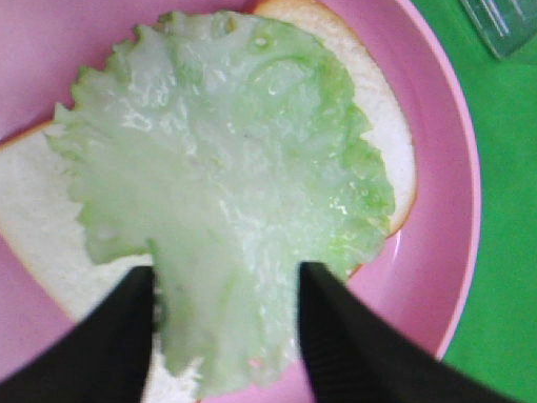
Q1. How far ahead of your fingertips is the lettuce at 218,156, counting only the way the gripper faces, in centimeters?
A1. 5 centimeters

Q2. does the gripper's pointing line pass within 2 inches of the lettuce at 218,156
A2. Yes

